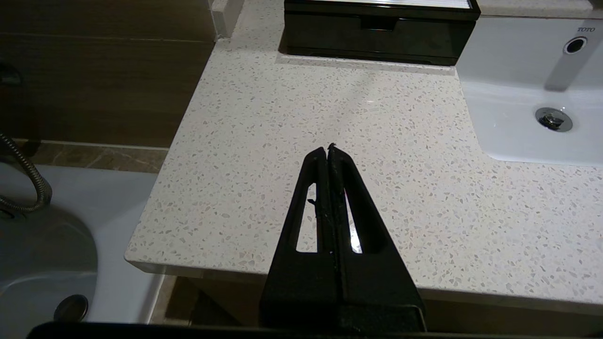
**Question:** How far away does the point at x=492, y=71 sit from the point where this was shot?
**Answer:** roughly 21.2 in

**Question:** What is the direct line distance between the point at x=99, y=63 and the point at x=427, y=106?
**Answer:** roughly 18.8 in

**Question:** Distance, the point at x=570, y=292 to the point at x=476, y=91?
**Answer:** roughly 16.7 in

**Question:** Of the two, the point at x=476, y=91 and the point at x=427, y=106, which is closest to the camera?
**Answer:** the point at x=427, y=106

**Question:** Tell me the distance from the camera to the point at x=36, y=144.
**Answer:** roughly 25.6 in

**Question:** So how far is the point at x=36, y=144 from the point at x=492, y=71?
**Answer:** roughly 36.2 in

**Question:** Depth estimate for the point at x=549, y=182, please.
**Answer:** roughly 11.1 in

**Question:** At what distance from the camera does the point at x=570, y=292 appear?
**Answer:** roughly 9.1 in

